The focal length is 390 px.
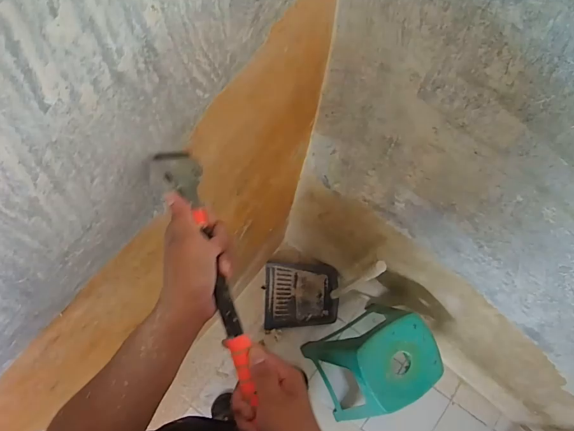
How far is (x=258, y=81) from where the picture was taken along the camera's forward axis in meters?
0.503

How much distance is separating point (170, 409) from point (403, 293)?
3.247 feet

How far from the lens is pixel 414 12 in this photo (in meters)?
0.511

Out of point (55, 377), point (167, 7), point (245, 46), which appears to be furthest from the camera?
point (55, 377)

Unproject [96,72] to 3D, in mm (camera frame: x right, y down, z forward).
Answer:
(-130, -104, 240)

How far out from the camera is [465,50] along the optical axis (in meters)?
0.508

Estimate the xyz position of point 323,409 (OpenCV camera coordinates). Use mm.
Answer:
(184, 743, 1403)

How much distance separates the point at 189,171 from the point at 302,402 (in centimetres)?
27.1

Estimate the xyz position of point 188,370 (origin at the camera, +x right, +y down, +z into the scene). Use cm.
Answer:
(-35.7, 60.5, 140.9)

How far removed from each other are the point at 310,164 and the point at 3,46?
92.6cm

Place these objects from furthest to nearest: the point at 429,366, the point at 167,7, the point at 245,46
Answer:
1. the point at 429,366
2. the point at 245,46
3. the point at 167,7

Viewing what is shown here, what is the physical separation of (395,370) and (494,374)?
517mm

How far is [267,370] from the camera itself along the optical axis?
0.375m

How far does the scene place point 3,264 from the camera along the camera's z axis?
25.9 cm

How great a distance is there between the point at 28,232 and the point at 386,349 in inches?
39.21

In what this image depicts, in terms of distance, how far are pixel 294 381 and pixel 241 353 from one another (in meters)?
0.064

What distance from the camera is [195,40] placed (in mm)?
327

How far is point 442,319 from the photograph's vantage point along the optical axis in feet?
4.125

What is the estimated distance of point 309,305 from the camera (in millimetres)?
1523

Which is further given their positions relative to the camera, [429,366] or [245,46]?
[429,366]

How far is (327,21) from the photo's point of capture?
1.919 ft

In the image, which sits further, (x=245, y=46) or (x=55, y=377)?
(x=55, y=377)
